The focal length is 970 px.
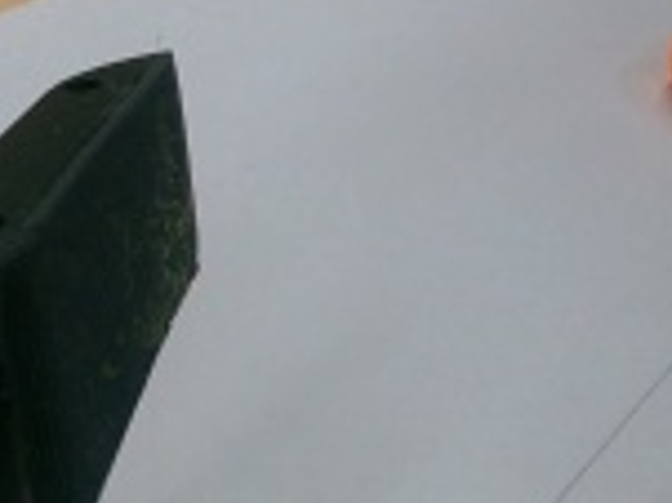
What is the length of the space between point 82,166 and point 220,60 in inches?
12.63

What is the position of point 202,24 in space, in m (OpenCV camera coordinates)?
(-0.055, -0.096, 0.415)

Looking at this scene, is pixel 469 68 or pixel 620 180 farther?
pixel 469 68

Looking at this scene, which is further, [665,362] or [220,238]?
[220,238]

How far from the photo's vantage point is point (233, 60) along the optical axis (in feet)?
1.310

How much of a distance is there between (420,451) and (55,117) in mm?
207

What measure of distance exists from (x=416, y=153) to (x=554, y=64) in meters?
0.090

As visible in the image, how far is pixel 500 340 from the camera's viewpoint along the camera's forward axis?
310mm

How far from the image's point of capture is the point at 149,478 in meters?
0.275

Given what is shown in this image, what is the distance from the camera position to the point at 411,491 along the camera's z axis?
0.900 ft

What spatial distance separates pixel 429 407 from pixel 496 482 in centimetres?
3.1

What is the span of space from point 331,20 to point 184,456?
21.6 cm

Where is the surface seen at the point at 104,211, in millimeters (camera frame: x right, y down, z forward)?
(-21, -4, 91)

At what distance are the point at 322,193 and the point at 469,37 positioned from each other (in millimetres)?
119

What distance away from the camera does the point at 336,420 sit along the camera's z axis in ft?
0.950

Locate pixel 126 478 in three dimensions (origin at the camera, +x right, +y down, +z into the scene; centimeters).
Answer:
(-5.5, 6.1, 27.5)

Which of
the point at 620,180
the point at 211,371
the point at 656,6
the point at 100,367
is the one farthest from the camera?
the point at 656,6

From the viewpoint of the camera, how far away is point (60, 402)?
8.4cm

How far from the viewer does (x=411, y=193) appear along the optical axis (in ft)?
1.161

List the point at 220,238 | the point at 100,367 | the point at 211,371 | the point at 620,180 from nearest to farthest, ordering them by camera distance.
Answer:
1. the point at 100,367
2. the point at 211,371
3. the point at 220,238
4. the point at 620,180

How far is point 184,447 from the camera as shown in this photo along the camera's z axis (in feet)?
0.925

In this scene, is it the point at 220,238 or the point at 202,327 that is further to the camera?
the point at 220,238

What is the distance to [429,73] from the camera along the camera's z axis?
401 mm
